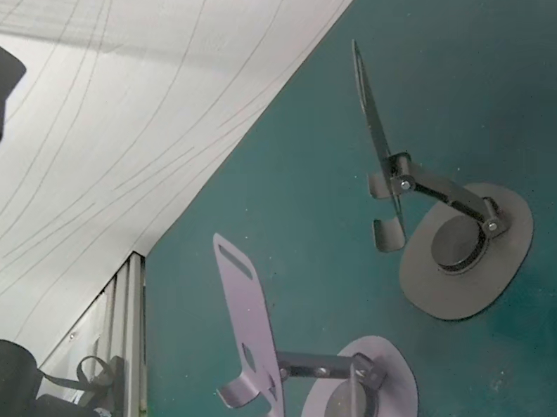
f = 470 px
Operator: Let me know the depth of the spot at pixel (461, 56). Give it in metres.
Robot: 0.372 metres
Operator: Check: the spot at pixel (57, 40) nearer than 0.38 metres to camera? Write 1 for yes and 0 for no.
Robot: 0
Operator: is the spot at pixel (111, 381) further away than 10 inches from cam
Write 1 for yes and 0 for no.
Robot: 1
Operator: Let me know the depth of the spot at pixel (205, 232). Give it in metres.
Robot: 0.571 metres
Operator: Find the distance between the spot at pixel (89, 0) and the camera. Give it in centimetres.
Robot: 60.7 centimetres
